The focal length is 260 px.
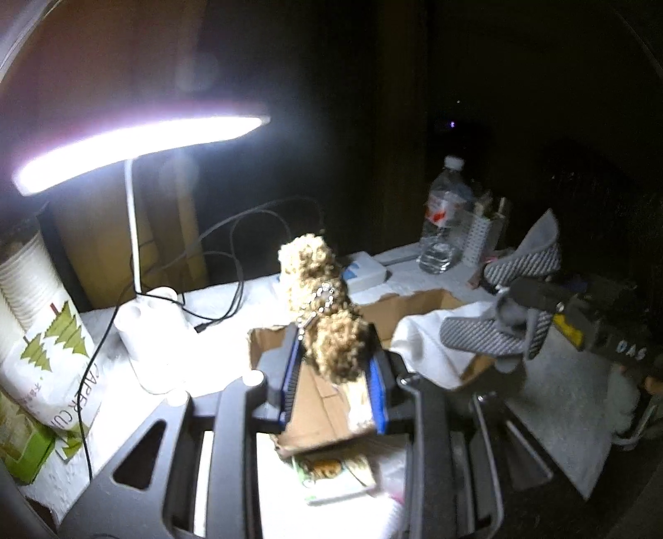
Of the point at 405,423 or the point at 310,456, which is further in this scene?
the point at 310,456

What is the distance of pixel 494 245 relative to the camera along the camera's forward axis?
1.630 feet

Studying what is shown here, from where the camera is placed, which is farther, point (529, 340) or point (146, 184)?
point (146, 184)

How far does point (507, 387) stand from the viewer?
25.3 cm

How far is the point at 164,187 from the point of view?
1.164 feet

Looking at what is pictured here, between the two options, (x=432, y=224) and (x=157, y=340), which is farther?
(x=432, y=224)

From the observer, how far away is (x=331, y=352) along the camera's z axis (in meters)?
0.091

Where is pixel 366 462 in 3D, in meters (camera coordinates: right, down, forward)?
(0.032, 0.169, 0.173)

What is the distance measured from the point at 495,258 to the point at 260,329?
49.0 centimetres

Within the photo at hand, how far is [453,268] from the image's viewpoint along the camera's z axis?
0.490 meters

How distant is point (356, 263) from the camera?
17.30 inches

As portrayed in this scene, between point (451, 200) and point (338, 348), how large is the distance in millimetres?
383

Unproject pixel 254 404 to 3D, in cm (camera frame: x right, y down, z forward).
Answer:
(-2.4, 4.3, 6.9)

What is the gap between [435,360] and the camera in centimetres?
25.6

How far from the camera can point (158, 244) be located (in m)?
0.403

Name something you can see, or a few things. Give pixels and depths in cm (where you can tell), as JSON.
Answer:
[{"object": "white cloth", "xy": [427, 344], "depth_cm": 27.2}, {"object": "open cardboard box", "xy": [408, 309], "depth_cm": 31.2}, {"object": "lit desk lamp", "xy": [137, 141], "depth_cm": 8.8}, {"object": "paper cup pack", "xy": [46, 344]}, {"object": "curly brown plush toy", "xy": [321, 299], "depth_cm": 10.8}]

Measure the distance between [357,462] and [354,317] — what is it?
0.531ft

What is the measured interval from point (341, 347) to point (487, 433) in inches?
2.36
